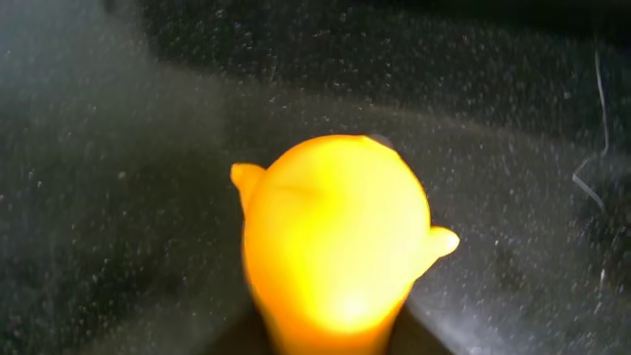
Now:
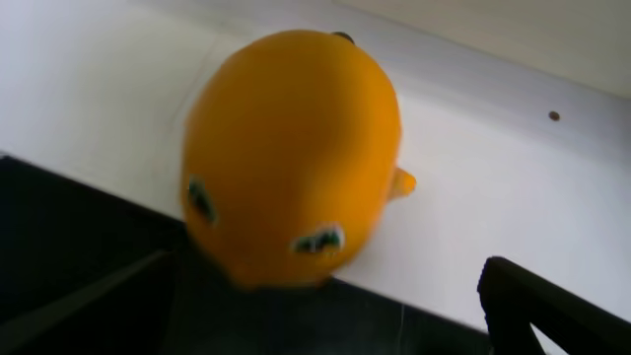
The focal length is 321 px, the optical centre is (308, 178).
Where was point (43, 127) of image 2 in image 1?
out of view
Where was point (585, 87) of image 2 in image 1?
out of view
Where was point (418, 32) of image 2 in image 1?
out of view
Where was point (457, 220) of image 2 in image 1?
out of view
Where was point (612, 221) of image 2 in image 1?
out of view
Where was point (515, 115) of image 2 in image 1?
out of view
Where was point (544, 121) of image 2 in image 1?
out of view
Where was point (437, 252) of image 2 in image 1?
out of view
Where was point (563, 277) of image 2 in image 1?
out of view
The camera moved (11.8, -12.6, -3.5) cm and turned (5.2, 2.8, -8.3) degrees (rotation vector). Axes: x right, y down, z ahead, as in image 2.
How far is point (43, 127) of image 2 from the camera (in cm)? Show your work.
Match in image 1: out of view, so can't triangulate
Estimated depth ≈ 20.6 cm
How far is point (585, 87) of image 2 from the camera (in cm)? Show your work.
Match in image 1: out of view, so can't triangulate
Estimated depth ≈ 23.6 cm
